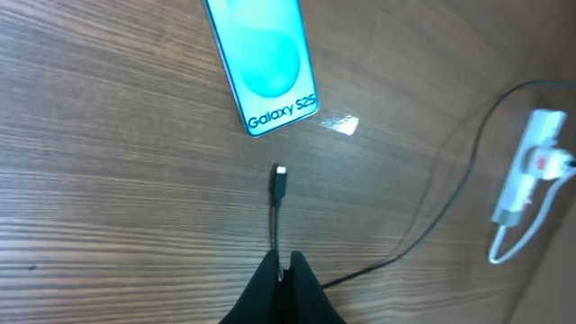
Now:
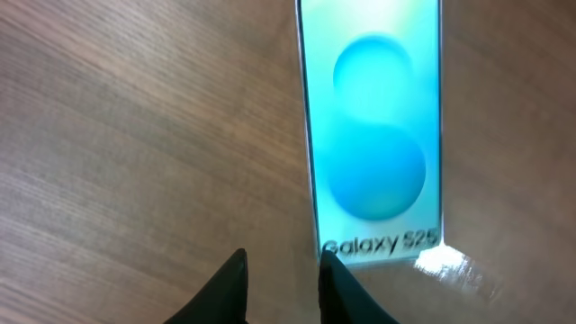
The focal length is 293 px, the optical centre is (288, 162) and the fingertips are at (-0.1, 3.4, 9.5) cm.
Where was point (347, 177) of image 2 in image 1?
[253, 69]
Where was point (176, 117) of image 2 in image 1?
[114, 50]
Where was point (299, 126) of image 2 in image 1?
[209, 40]
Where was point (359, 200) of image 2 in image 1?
[263, 85]
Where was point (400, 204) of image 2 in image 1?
[289, 82]
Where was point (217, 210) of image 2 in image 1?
[167, 116]
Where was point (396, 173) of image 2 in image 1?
[282, 61]
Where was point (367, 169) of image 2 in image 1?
[264, 62]
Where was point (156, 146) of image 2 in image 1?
[104, 77]
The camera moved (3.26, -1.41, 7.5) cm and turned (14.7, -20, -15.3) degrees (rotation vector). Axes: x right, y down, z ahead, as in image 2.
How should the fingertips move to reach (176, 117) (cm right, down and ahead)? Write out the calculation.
In image 1: (114, 50)
Lens distortion: small
With the camera's turn undone = (114, 50) rotated by (-14.7, 20, 15.3) degrees = (258, 115)
Shift in x = 258 - 176 = 82 px
Pixels from centre = 258 - 288 = -30 px
Depth = (focal length * move right - pixels from centre * move ahead) / shift = (293 * 3.26 - (-30) * 7.5) / 82 = (955.18 - (-225)) / 82 = 1180.18 / 82 = 14.4 cm
Right of the camera = (x - centre x) * depth / focal length = (176 - 288) * 14.4 / 293 = -5.5 cm
Down from the camera = (y - centre y) * depth / focal length = (117 - 162) * 14.4 / 293 = -2.2 cm
From the fingertips = (right, down, depth) - fingertips = (-5.5, -2.2, 14.4) - (-0.1, 3.4, 9.5) = (-5.4, -5.6, 4.9) cm
If I closed now, would that point be between the fingertips? no
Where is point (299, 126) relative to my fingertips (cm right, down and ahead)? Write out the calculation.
In image 1: (209, 40)
Lens distortion: small
With the camera's turn undone = (209, 40) rotated by (-14.7, 20, 15.3) degrees = (337, 121)
Shift in x = 337 - 299 = 38 px
Pixels from centre = 337 - 288 = 49 px
Depth = (focal length * move right - pixels from centre * move ahead) / shift = (293 * 3.26 - 49 * 7.5) / 38 = (955.18 - 367.5) / 38 = 587.68 / 38 = 15.5 cm
Right of the camera = (x - centre x) * depth / focal length = (299 - 288) * 15.5 / 293 = 0.6 cm
Down from the camera = (y - centre y) * depth / focal length = (126 - 162) * 15.5 / 293 = -1.9 cm
From the fingertips = (right, down, depth) - fingertips = (0.6, -1.9, 15.5) - (-0.1, 3.4, 9.5) = (0.7, -5.3, 6.0) cm
If I closed now, would that point be between the fingertips? no
